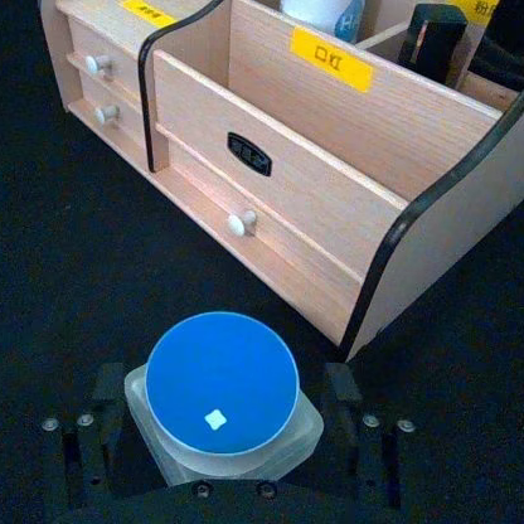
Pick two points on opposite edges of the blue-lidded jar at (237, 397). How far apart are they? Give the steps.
True size: about 6.2 cm
Edges: (145, 441), (297, 369)
Size in the image = sqrt((297 - 145)^2 + (441 - 369)^2) = 168 px
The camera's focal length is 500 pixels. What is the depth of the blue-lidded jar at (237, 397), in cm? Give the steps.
Distance from the camera = focal length * true size / size in the image = 500 * 6.2 / 168 = 18.5 cm
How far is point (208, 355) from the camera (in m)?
0.18
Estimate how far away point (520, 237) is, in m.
0.29
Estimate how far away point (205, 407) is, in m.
0.17
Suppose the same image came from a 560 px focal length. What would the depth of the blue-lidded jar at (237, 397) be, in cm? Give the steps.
Distance from the camera = focal length * true size / size in the image = 560 * 6.2 / 168 = 20.7 cm
